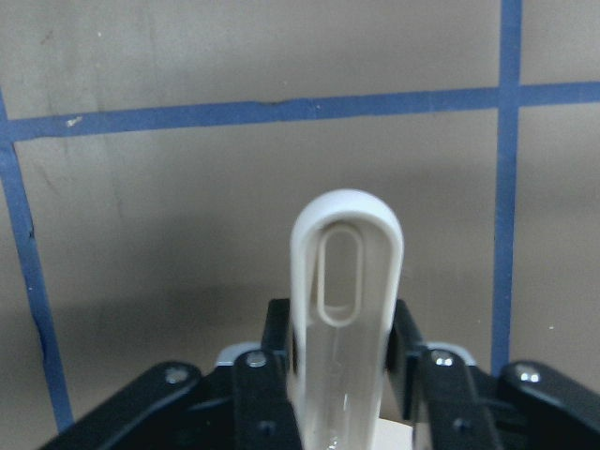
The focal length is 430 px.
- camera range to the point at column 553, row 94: 0.197 m.
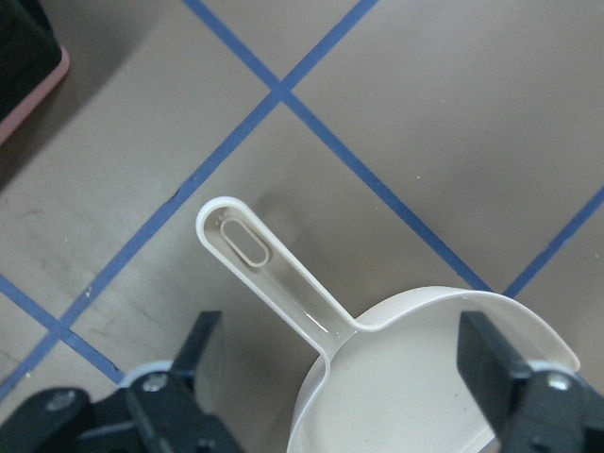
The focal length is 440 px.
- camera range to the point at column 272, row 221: 0.328 m.
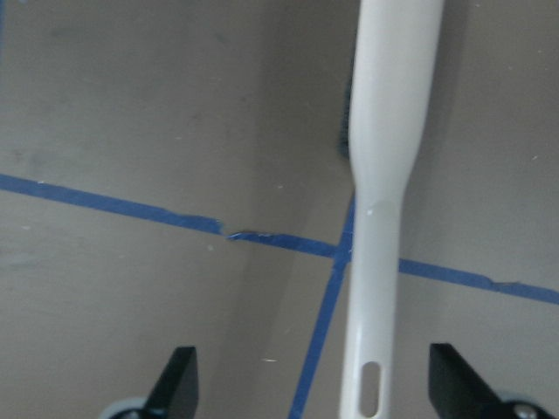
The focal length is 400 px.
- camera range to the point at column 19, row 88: 0.241 m.
